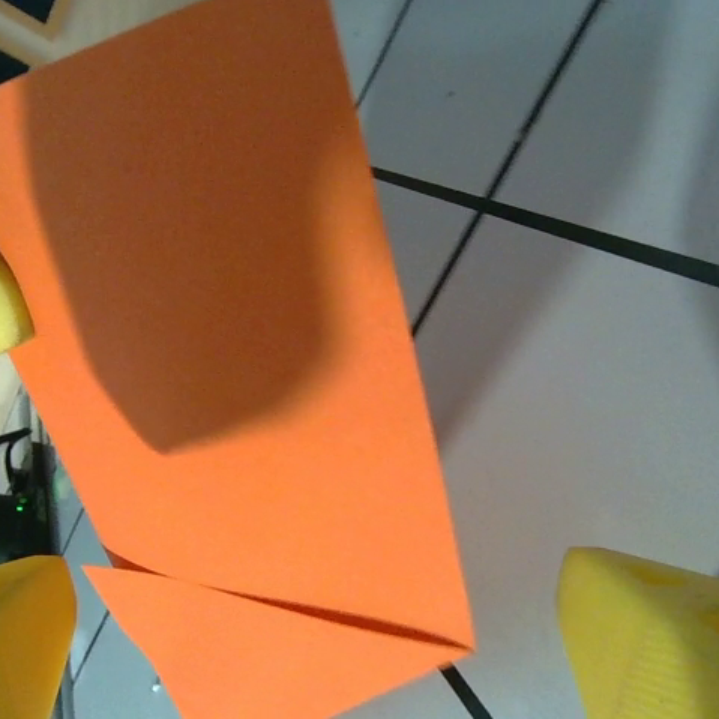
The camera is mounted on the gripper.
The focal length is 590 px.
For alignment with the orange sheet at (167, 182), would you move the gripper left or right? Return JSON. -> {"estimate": "left"}
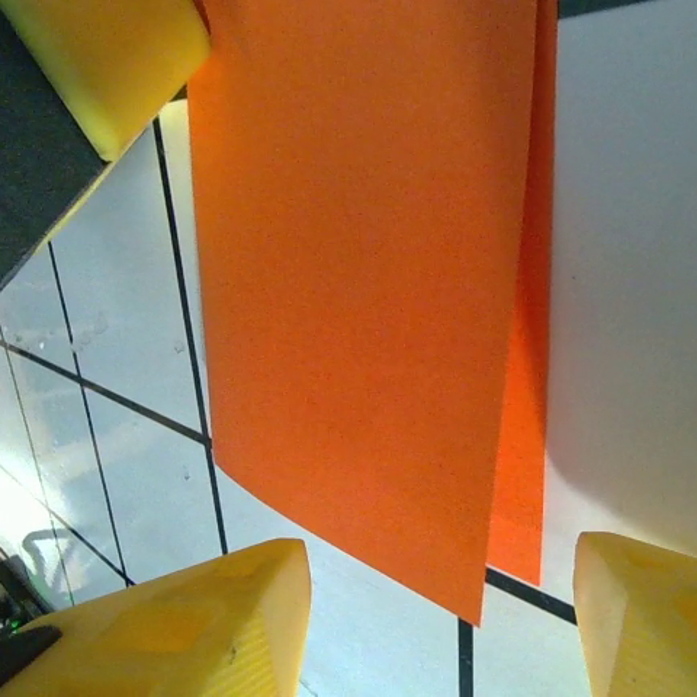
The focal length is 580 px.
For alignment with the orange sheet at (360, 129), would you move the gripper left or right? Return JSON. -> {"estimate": "left"}
